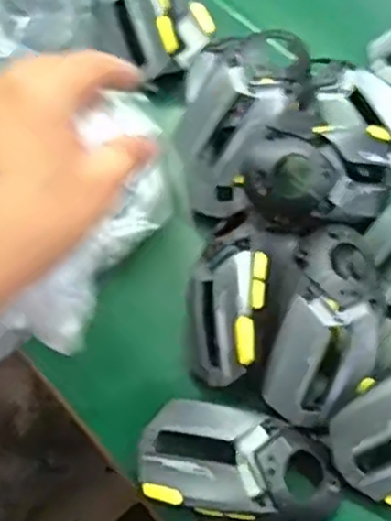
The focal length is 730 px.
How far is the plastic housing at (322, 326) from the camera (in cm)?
44.8
